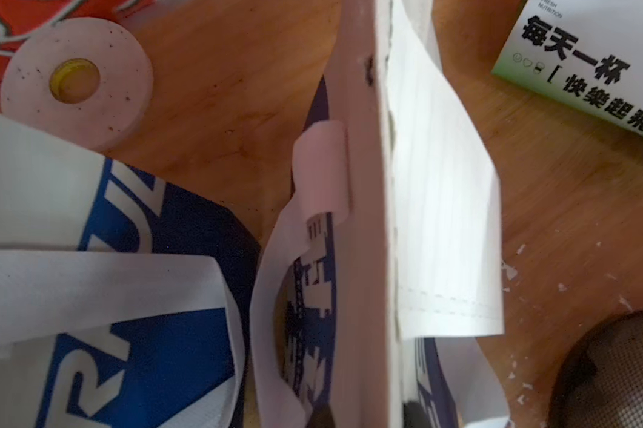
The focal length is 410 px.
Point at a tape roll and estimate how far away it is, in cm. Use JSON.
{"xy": [75, 85], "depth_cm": 35.8}
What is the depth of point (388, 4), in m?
0.087
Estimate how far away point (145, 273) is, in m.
0.163
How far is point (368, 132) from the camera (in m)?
0.082
